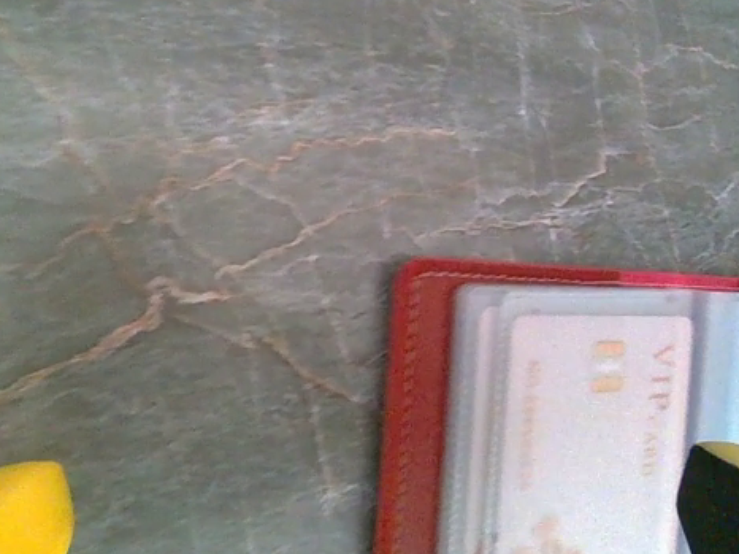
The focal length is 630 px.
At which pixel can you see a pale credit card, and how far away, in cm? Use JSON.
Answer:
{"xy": [595, 457], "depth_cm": 14.5}

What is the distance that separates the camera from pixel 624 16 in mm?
148

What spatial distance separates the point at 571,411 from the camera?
14.3 cm

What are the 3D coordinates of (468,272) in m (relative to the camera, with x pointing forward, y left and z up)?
(0.136, -0.021, 0.001)

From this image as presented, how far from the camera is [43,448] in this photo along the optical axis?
10.7cm

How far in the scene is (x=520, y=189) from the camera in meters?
0.141

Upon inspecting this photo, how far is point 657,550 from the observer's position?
155mm

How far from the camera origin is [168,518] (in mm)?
116

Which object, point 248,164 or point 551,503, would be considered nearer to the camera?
point 248,164

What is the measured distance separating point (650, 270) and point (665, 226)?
0.040 ft

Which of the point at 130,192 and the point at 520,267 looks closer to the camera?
the point at 130,192

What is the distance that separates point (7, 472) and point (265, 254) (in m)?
0.054

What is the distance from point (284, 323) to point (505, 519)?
0.215ft

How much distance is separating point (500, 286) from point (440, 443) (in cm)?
3.6

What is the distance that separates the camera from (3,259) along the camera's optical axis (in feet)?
0.335

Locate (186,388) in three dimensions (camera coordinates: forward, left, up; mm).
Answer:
(116, 34, -20)

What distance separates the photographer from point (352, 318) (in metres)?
0.127

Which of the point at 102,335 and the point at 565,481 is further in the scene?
the point at 565,481
